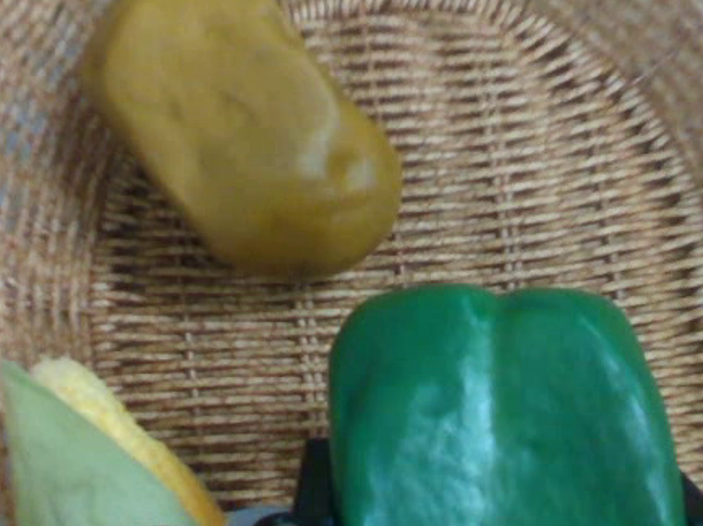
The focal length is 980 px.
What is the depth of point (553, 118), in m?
0.279
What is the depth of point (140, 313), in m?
0.282
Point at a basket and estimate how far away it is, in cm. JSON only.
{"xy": [600, 94], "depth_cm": 28.0}
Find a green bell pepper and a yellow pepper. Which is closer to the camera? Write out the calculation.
Green bell pepper: pixel (506, 470), depth ≈ 14.2 cm
Yellow pepper: pixel (284, 175), depth ≈ 23.5 cm
Comparison: 14.2 < 23.5
Answer: green bell pepper
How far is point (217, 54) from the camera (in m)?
0.237
